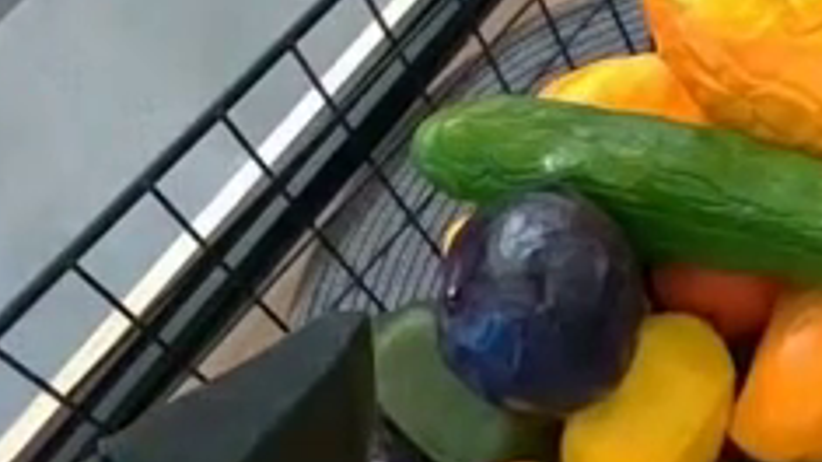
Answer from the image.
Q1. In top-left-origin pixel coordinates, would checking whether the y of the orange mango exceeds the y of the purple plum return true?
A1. no

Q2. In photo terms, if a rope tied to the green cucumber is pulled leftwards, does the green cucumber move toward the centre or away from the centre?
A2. toward the centre

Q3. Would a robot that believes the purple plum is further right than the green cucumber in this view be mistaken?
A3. yes

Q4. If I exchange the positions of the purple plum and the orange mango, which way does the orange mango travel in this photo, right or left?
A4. left

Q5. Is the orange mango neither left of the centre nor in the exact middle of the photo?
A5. yes

